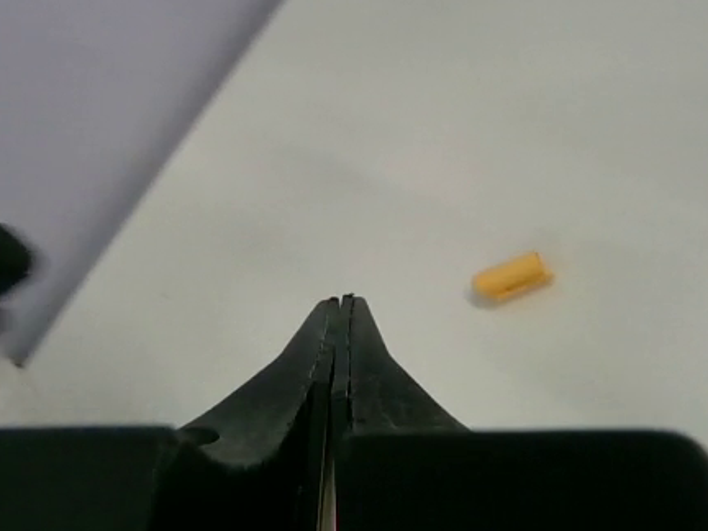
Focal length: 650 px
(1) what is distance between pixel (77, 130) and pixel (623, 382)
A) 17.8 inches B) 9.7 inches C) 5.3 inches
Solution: A
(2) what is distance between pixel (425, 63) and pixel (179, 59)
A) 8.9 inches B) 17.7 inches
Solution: A
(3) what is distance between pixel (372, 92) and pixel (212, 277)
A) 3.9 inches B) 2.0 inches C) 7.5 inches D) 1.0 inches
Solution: C
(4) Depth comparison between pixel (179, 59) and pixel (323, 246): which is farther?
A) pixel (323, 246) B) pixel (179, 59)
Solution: B
